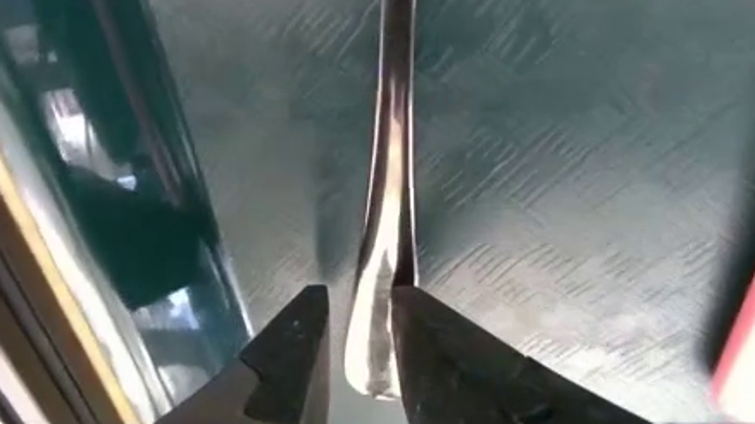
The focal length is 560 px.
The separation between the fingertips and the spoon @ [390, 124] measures 39 millimeters.
